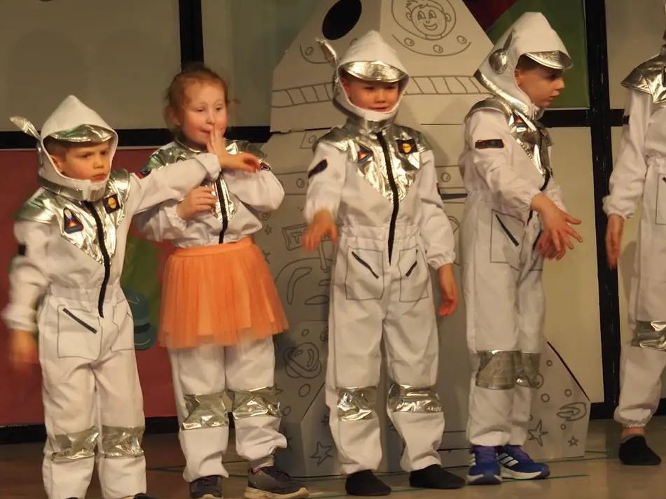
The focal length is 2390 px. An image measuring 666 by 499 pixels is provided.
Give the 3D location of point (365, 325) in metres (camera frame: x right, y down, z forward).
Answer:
(0.11, 0.24, 7.75)

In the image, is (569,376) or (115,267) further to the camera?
(569,376)

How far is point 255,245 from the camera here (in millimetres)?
8341

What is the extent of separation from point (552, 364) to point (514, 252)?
0.72 meters

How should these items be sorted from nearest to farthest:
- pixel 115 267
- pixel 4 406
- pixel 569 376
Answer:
pixel 115 267
pixel 569 376
pixel 4 406

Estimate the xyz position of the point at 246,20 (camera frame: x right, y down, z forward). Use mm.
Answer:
(-420, -1109, 11578)

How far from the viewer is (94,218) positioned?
744cm

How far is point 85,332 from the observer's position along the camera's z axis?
7.25 meters

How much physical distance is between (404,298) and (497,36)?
4042mm

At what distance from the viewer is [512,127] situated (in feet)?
27.2

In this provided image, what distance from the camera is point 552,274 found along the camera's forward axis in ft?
38.3

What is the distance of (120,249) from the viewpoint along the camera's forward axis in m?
7.49

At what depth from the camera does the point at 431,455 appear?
7857mm

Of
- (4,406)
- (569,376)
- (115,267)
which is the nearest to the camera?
(115,267)

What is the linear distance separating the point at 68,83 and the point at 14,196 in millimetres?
603

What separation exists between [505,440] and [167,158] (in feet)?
4.93

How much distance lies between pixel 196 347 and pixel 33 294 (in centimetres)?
66

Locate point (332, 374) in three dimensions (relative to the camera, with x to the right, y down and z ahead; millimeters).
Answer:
(-2, 406, 7802)

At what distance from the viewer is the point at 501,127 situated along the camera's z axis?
323 inches

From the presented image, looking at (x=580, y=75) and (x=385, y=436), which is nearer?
(x=385, y=436)

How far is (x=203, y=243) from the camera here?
783 centimetres

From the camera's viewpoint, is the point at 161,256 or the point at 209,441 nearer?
the point at 209,441

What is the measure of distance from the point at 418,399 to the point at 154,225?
3.41 feet
